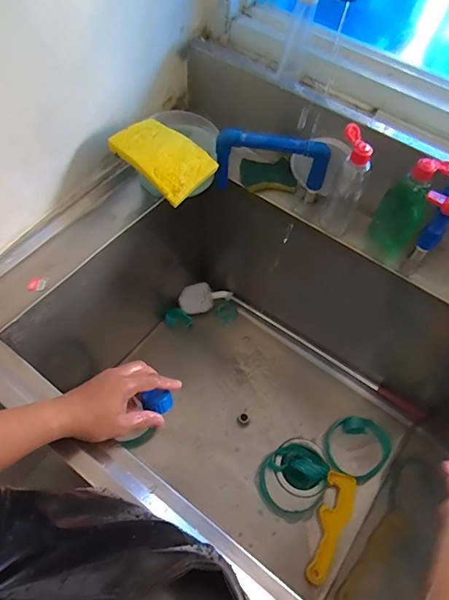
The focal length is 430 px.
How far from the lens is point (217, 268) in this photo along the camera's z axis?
1.06 meters

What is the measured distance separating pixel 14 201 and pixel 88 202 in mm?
124

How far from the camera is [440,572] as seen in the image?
14.98 inches

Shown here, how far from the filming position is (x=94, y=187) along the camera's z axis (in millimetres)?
735

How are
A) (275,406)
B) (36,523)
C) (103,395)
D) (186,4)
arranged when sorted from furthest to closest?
(275,406), (186,4), (103,395), (36,523)

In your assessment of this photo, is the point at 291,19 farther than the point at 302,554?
No

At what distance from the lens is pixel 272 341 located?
103.3 cm

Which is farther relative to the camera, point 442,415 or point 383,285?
point 383,285

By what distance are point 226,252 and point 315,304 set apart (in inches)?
10.19

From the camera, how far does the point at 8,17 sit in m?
0.49

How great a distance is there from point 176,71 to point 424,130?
44.6cm

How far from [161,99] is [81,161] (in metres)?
0.21

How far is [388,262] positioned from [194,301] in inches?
18.31

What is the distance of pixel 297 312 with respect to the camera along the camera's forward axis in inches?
42.93

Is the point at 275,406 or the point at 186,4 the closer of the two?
the point at 186,4

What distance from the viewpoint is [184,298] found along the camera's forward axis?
3.368ft

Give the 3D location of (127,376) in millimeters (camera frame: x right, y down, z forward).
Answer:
(-117, 92, 520)

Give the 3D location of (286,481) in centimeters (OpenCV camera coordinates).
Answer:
(12.6, 36.7, 87.7)

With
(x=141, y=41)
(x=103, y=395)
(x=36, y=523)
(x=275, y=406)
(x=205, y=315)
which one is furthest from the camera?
(x=205, y=315)

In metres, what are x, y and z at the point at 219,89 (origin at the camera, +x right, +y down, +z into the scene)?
(-0.008, -0.372, 0.766)

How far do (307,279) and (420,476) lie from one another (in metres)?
0.49

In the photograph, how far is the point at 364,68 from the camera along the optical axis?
2.298 ft

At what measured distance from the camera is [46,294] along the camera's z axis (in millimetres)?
628
